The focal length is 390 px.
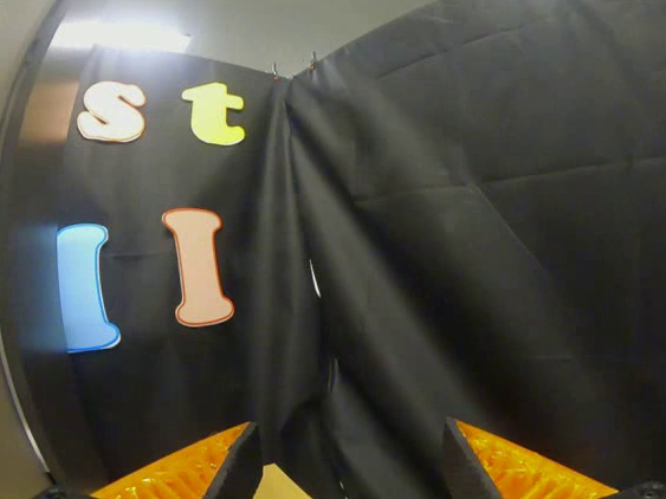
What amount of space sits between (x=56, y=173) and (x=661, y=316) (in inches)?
36.57

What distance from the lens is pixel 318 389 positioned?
0.96 meters

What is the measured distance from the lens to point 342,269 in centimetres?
91.0

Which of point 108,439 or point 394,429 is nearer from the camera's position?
point 108,439

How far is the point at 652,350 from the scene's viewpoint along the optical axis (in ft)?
1.30

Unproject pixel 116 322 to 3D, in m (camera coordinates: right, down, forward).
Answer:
(-0.449, 0.163, 0.677)

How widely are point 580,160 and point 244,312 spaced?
832 millimetres

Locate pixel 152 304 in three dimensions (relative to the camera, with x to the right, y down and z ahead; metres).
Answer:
(-0.394, 0.130, 0.747)

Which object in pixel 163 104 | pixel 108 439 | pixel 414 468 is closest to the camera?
pixel 108 439

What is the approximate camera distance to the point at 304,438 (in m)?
0.93

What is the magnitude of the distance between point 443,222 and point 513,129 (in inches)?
9.63

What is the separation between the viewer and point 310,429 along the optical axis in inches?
36.89

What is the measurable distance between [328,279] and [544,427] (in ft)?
2.08

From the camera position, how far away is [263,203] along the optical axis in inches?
41.01

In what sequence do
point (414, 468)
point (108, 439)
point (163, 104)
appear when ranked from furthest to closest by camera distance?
point (163, 104)
point (414, 468)
point (108, 439)

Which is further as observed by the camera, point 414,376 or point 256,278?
point 256,278

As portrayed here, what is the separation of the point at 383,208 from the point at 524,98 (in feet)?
1.31

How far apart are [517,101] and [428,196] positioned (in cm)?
28.0

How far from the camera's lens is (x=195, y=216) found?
0.87 m

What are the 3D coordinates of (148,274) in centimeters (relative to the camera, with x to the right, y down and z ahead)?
(-40.5, 5.9, 75.8)

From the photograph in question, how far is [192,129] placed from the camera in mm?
936

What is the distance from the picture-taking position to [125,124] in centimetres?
79.6

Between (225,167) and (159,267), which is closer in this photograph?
(159,267)
